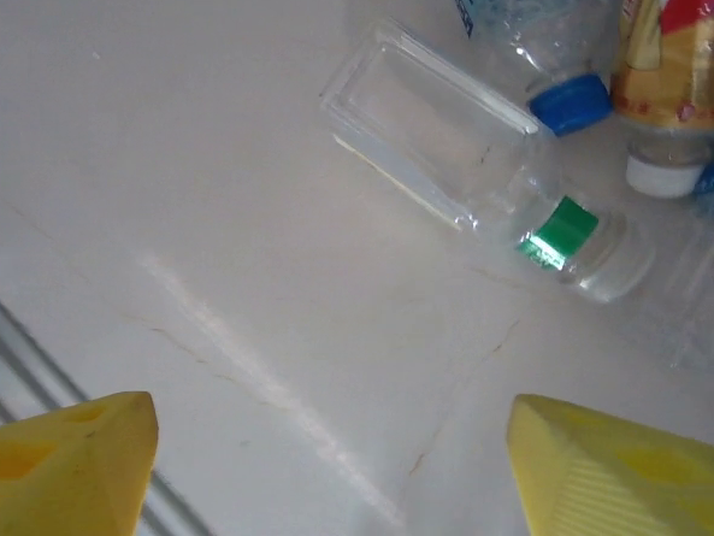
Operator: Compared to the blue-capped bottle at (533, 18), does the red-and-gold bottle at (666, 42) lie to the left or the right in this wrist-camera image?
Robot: right
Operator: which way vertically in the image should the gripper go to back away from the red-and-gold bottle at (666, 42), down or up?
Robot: down
